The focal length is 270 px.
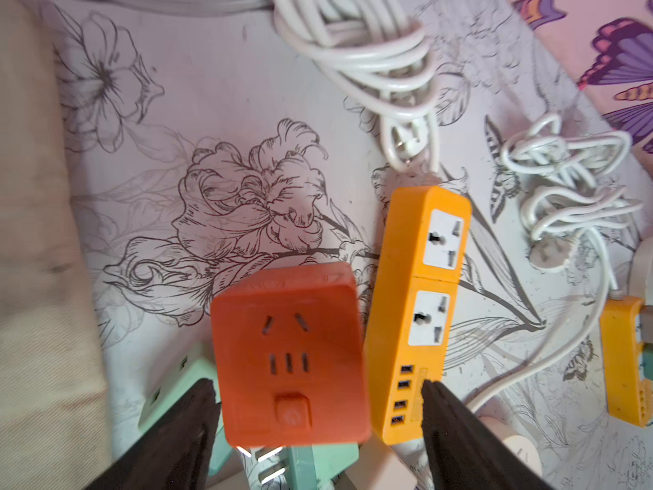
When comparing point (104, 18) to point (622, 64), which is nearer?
point (104, 18)

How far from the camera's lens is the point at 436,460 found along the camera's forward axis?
9.1cm

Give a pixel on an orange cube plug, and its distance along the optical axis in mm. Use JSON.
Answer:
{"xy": [289, 352], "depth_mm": 100}

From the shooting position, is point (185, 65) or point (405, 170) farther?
point (405, 170)

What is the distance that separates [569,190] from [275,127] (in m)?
0.301

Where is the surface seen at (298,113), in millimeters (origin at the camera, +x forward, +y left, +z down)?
(178, 18, -81)

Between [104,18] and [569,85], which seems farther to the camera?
[569,85]

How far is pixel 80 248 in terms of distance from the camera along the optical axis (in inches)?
5.13

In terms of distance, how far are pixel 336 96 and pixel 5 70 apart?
0.166m

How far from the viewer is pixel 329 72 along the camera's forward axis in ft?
0.557

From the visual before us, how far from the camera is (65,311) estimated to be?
0.393ft

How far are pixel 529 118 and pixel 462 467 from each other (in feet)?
1.110

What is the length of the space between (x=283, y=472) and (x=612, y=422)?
0.502 meters

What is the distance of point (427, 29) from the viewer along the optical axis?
0.228m

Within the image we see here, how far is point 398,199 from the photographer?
0.618ft

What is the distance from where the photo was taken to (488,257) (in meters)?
0.269

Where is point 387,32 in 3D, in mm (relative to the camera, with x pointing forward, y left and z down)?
(166, -37, -122)

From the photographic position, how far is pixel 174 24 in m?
0.145
